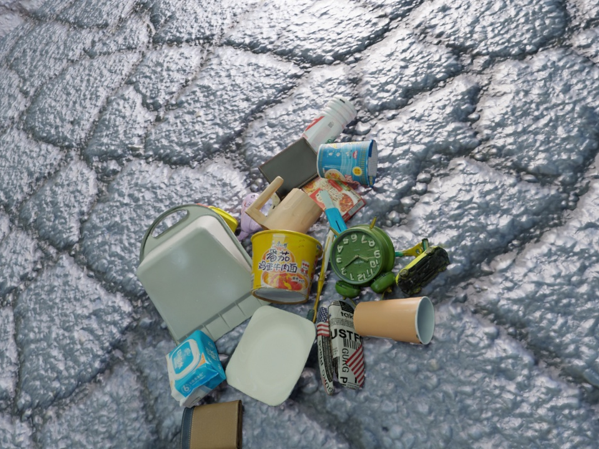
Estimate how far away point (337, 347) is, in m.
0.96
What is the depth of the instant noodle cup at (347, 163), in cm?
116.3
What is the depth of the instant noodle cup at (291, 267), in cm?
108.0
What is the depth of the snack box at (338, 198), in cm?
119.8
